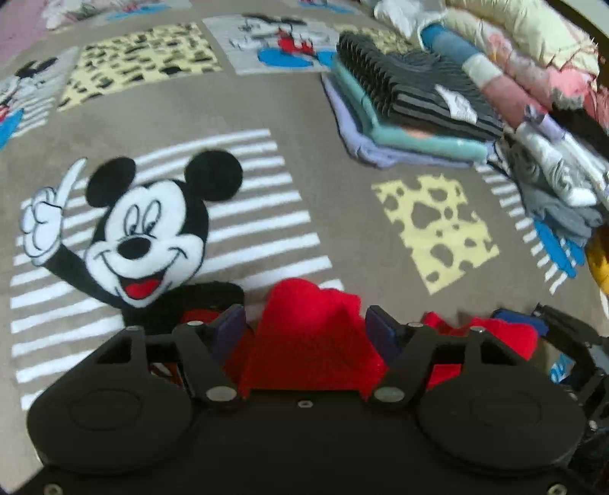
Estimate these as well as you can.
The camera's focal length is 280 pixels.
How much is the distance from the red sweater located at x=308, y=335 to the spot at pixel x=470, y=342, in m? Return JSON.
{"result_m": 0.109}

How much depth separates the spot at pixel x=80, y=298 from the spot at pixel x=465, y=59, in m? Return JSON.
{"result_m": 0.383}

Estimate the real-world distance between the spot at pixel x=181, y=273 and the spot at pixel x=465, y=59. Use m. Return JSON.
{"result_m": 0.820}

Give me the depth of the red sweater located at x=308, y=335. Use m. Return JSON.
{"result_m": 0.171}

